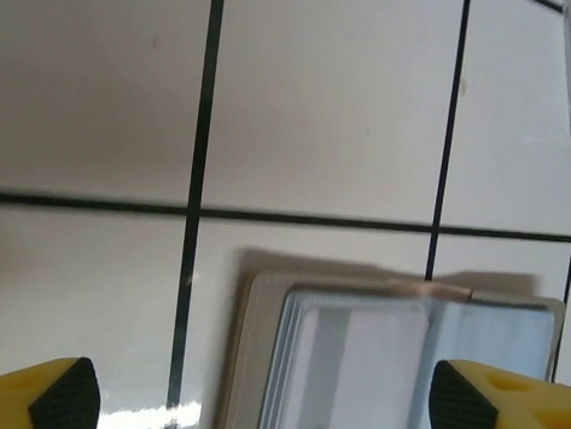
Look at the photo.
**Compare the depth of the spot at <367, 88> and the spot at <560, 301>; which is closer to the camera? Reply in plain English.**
The nearer one is the spot at <367, 88>.

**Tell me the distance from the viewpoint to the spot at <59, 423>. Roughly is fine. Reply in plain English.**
Somewhere near 77mm.

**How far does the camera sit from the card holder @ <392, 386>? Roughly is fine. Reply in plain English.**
Depth: 172mm.

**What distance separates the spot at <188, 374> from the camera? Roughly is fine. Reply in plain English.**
It's about 141mm away.

